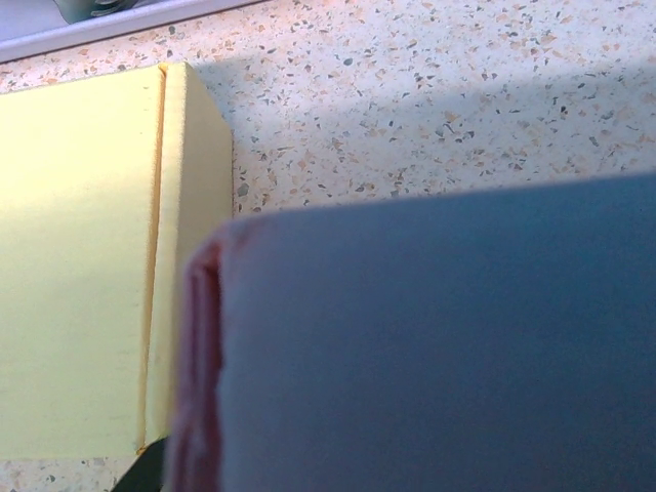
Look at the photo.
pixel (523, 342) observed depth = 8.2cm
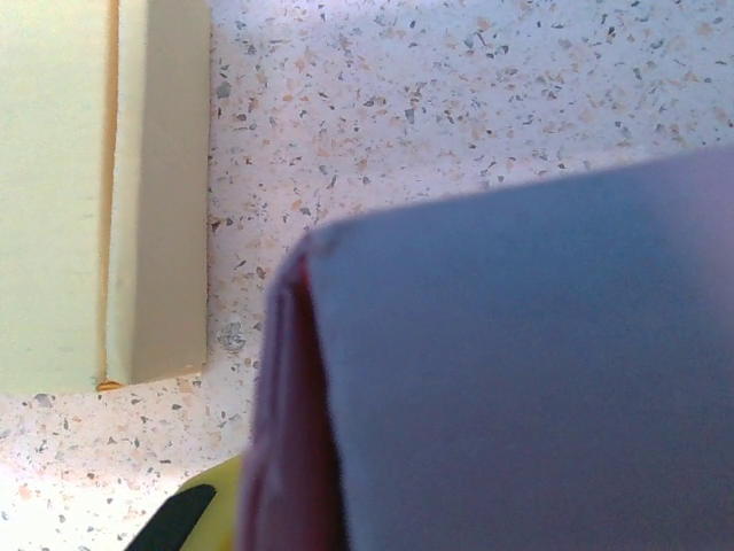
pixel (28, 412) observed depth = 12.4cm
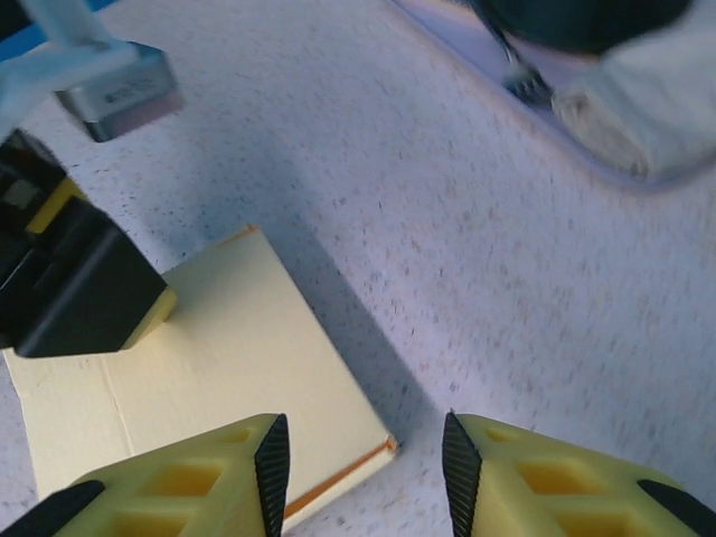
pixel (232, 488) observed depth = 6.0cm
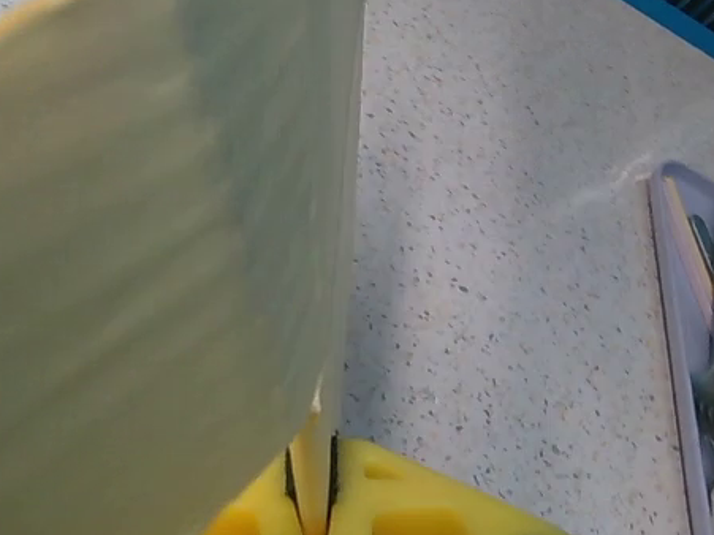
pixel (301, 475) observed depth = 7.4cm
